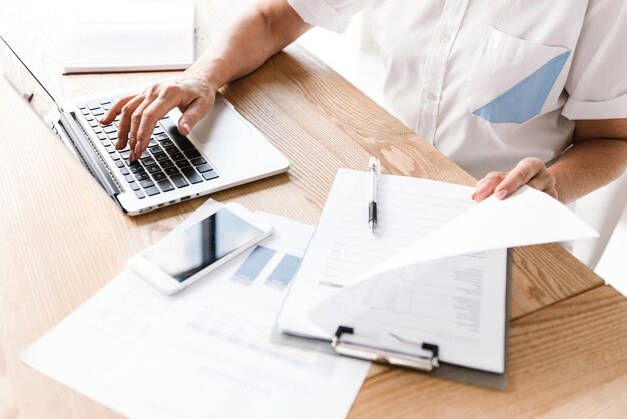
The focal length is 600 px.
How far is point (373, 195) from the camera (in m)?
0.803
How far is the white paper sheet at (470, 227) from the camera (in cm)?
66.7
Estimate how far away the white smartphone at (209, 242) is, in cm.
71.9
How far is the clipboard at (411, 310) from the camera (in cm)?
60.1
